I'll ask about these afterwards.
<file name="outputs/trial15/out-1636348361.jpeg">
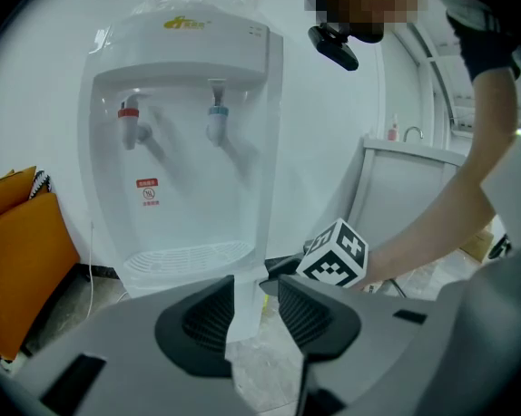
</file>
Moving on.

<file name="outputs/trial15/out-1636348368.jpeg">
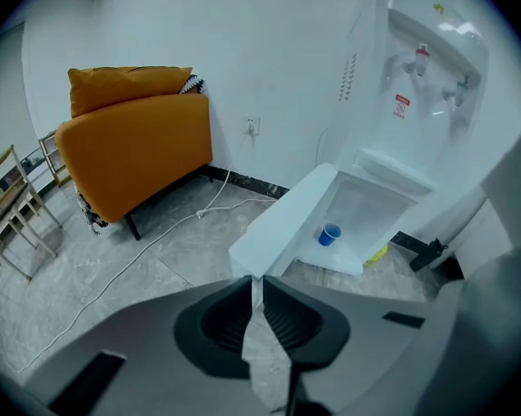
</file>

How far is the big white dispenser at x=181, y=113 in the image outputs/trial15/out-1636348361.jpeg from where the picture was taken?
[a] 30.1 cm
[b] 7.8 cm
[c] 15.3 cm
[c]
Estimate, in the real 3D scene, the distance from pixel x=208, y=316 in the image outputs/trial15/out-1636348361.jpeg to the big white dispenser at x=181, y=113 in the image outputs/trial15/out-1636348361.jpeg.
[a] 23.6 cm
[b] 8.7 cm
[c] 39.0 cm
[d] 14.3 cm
[a]
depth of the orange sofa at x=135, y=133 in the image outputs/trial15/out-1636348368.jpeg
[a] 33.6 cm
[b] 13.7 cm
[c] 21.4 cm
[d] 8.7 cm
[a]
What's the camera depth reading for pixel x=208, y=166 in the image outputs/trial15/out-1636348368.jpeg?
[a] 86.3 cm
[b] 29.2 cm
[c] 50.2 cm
[a]
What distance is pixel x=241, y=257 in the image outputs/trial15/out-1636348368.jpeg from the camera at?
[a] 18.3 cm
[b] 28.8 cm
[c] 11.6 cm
[c]
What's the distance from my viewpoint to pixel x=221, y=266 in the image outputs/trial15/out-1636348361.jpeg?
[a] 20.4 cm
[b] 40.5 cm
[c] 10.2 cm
[a]
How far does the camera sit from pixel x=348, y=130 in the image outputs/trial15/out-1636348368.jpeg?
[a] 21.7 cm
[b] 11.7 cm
[a]
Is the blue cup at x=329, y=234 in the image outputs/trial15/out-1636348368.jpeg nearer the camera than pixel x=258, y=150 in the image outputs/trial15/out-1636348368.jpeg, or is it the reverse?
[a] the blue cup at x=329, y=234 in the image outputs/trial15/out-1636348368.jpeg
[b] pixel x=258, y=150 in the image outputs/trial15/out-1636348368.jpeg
[a]
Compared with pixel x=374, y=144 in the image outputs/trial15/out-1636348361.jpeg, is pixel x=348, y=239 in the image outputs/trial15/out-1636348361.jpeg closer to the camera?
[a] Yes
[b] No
[a]
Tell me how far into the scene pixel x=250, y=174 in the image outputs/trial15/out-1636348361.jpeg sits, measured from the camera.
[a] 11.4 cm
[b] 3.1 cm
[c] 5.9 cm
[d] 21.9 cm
[d]
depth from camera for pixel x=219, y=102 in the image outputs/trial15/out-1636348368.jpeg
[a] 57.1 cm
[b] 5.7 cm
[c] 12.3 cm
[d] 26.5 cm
[a]
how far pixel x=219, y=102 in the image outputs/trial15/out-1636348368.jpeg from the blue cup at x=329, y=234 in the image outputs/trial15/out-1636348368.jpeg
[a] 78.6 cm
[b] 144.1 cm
[a]
